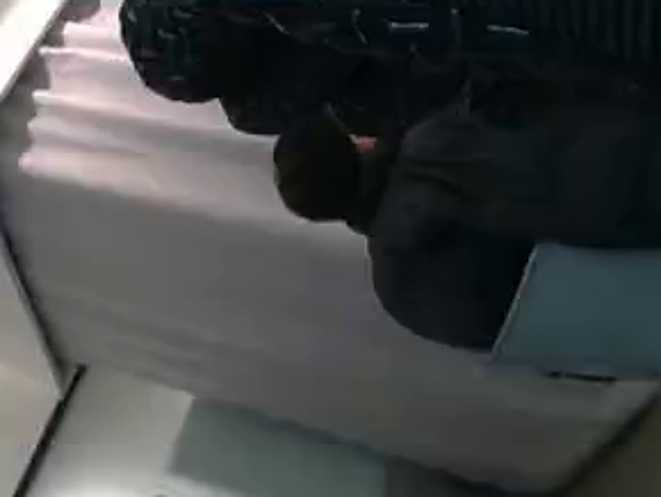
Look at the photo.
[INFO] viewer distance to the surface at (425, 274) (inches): 46.7
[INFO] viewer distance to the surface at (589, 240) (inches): 44.5
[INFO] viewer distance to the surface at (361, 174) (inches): 50.5
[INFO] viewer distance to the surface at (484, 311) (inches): 47.3
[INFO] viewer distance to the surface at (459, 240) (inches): 45.9
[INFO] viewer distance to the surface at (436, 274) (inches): 46.5
